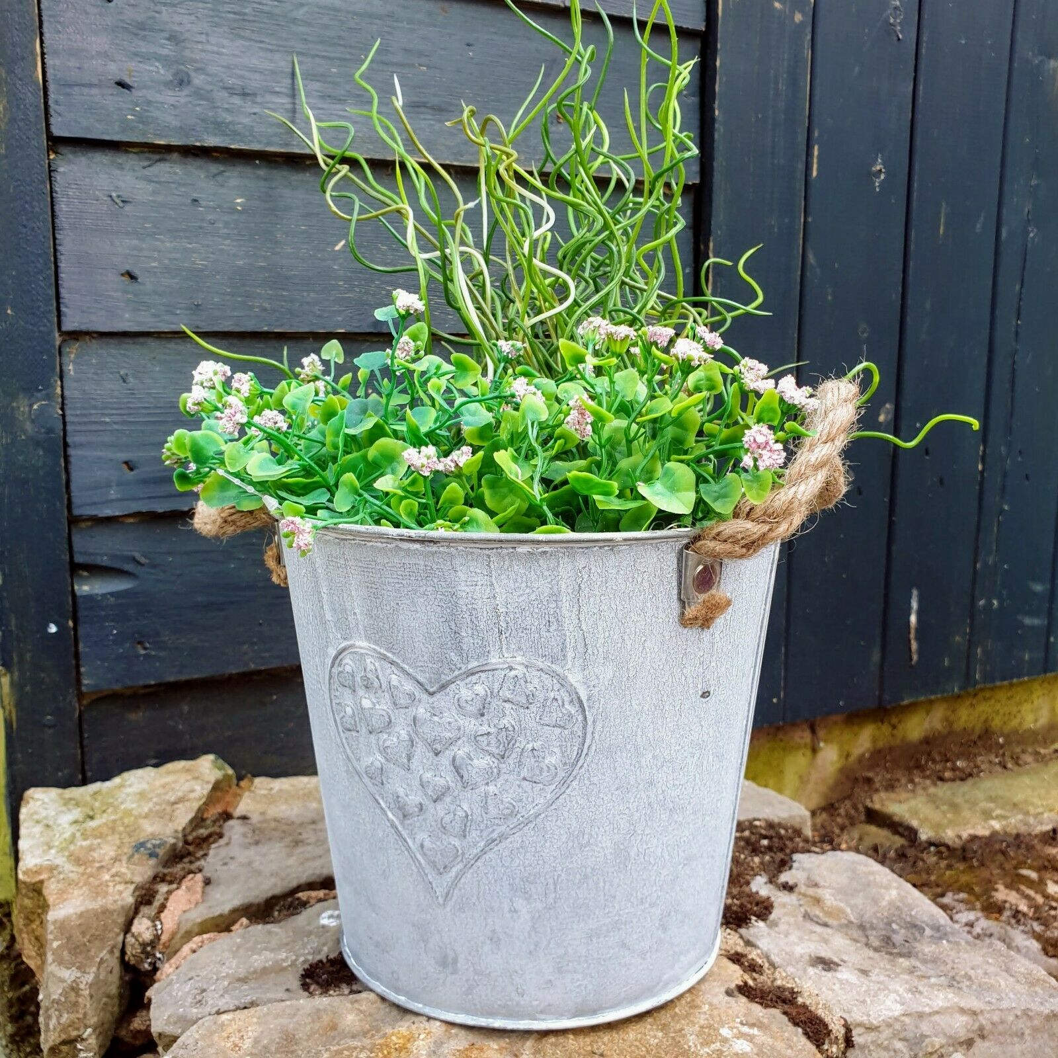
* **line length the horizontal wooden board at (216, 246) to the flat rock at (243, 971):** 45.4 cm
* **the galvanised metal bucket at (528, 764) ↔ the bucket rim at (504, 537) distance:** 10.9 cm
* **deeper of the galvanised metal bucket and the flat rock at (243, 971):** the flat rock
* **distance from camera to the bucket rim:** 65.2 cm
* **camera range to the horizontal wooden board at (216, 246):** 96.7 cm
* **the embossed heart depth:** 68.6 cm
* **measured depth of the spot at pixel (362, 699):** 69.8 cm
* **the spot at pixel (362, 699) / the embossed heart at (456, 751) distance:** 5.1 cm
